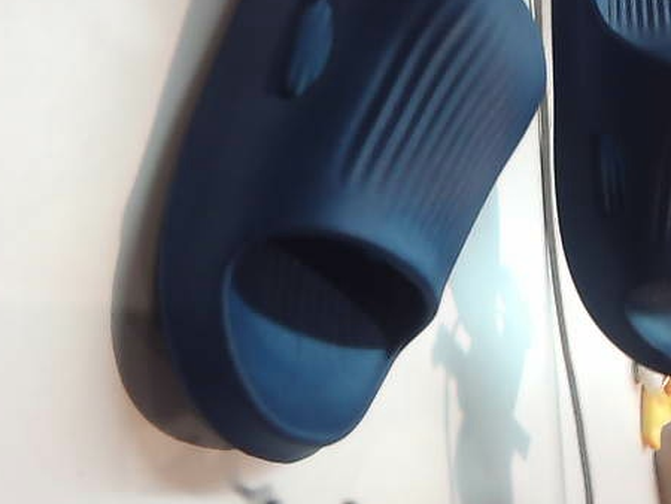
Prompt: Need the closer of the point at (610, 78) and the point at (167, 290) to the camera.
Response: The point at (167, 290)

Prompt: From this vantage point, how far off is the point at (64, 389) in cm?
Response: 16cm

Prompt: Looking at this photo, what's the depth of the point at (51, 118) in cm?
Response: 16cm

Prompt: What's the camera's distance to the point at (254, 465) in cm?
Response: 21cm

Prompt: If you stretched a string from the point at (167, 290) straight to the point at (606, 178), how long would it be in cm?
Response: 21cm

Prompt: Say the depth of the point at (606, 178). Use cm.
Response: 29cm

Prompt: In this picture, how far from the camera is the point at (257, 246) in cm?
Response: 18cm

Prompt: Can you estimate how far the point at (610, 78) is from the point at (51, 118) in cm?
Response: 22cm

